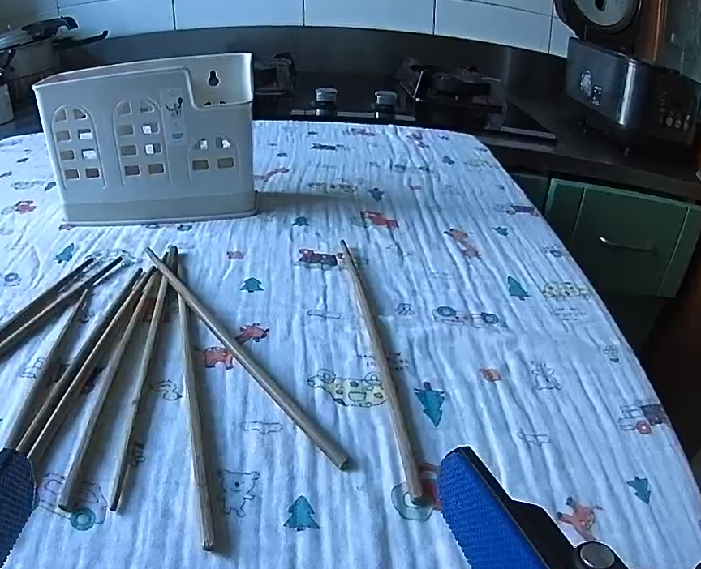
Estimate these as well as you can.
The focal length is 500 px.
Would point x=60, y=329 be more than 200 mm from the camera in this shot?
Yes
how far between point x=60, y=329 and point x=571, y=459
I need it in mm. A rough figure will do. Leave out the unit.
339
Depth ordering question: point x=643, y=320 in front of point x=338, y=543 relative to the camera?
No
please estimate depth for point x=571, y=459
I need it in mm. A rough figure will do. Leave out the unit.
254
